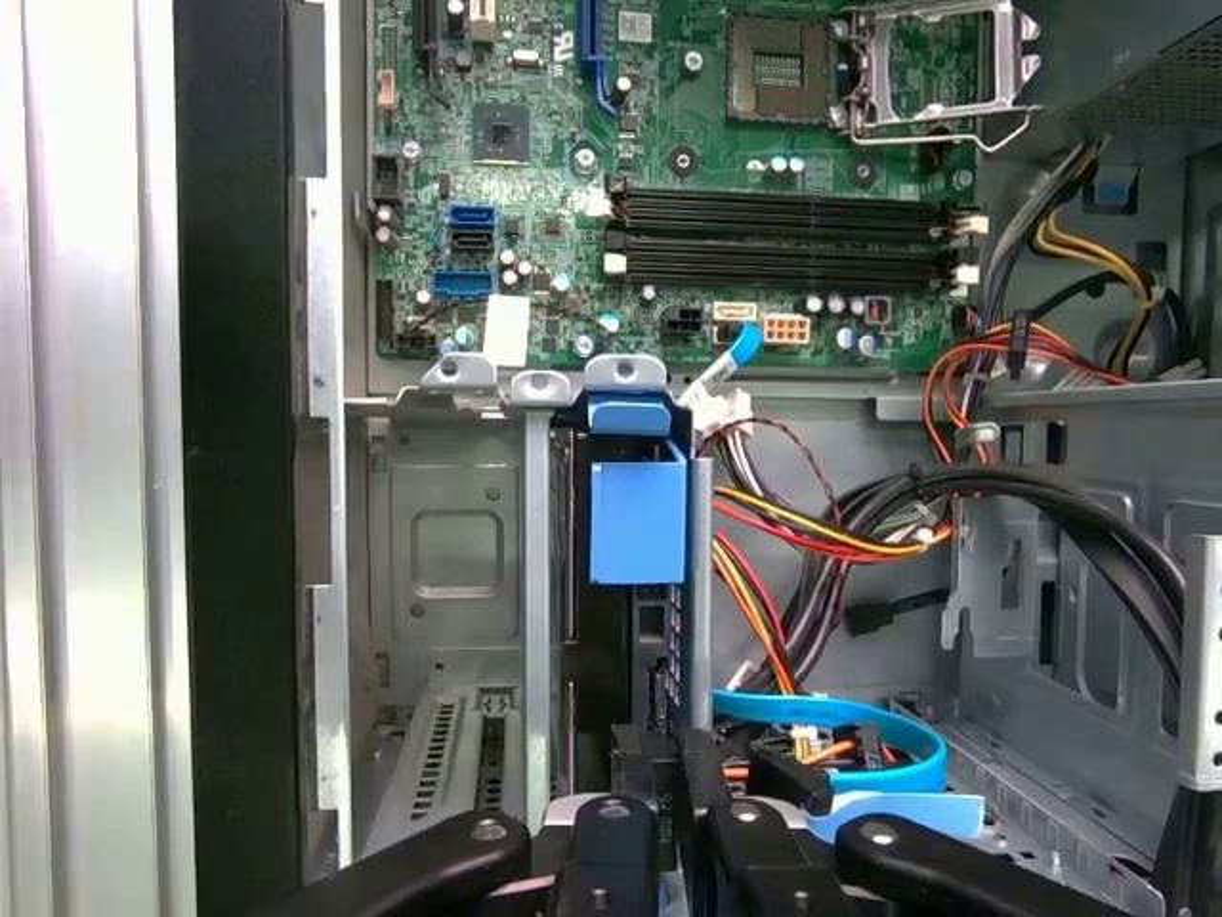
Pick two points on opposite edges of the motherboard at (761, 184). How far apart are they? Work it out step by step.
Real span: about 24.4 cm
Edge pixels: (371, 180), (973, 187)
Apparent span = sqrt((973 - 371)^2 + (187 - 180)^2) = 602 px
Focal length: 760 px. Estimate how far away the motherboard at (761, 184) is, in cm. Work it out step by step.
Depth = focal length * real span / apparent span = 760 * 24.4 / 602 = 30.8 cm
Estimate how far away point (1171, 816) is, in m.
0.20
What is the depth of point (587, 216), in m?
0.30
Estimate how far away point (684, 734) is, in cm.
14.5
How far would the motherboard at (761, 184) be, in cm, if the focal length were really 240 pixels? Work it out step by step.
Depth = focal length * real span / apparent span = 240 * 24.4 / 602 = 9.7 cm
